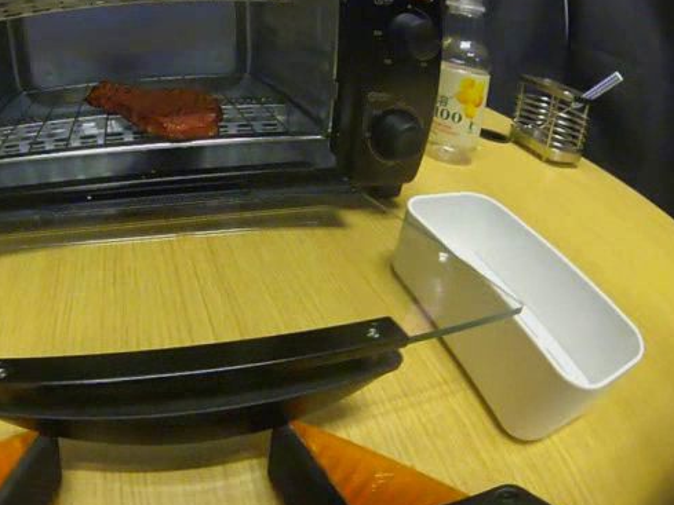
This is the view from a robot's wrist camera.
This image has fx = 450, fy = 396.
Q1. Find the distance between the surface at column 14, row 387 and the camera. Answer in inches.
A1. about 3 in

Q2. Could you tell me how far apart the door handle at column 184, row 379 and the surface at column 325, row 310 really are, in inches?
A2. about 5 in

Q3. Find the distance between the surface at column 478, row 70 and the camera. Answer in inches.
A3. about 15 in

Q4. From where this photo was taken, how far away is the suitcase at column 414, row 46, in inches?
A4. I can't find the suitcase in this picture.

